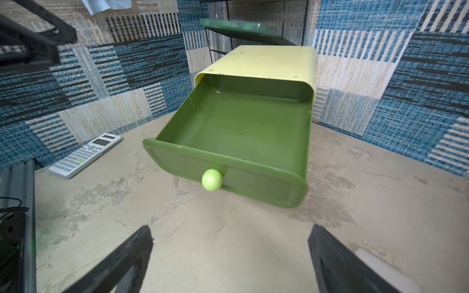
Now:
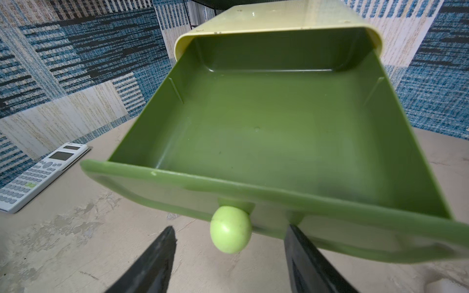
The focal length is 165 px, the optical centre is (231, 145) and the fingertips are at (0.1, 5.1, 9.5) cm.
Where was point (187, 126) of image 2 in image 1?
[196, 129]
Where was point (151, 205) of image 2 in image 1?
[172, 172]
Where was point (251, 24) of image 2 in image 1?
[243, 69]
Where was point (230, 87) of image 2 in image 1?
[227, 107]
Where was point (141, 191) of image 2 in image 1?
[167, 162]
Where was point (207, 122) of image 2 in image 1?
[209, 128]
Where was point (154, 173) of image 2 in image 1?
[179, 147]
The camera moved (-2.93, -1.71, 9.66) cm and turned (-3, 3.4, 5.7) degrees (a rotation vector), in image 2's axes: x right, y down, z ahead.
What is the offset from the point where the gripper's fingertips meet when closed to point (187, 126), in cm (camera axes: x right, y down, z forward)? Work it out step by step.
Same point in image 1: (196, 129)
Lens distortion: small
Without the rotation = (196, 129) rotated by (3, -3.4, -5.7) degrees = (184, 124)
Disparity in x = 184 − 187 = -3 px, too small to triangulate
Estimated depth ≈ 18.0 cm
Right of the camera ≈ -4.8 cm
Down from the camera ≈ -1.9 cm
Offset = (right, down, depth) − fingertips = (-4.8, -1.9, 18.0) − (0.1, 5.1, 9.5) = (-4.9, -7.0, 8.5) cm
Between the fingers? no
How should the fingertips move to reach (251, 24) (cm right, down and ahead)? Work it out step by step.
Same point in image 1: (243, 69)
Lens distortion: small
Without the rotation = (243, 69) rotated by (3, -3.4, -5.7) degrees = (225, 58)
Disparity in y = 58 − 24 = 34 px
Pixels from centre = 58 − 145 = -87 px
Depth = (focal length × move down − pixels from centre × move ahead) ÷ disparity = (165 × (-1.71) − (-87) × 9.66) ÷ 34 = (-282.15 − (-840.42)) ÷ 34 = 558.27 ÷ 34 = 16.4 cm
Right of the camera ≈ 2.0 cm
Down from the camera ≈ -11.2 cm
Offset = (right, down, depth) − fingertips = (2.0, -11.2, 16.4) − (0.1, 5.1, 9.5) = (1.9, -16.3, 6.9) cm
Between the fingers? no
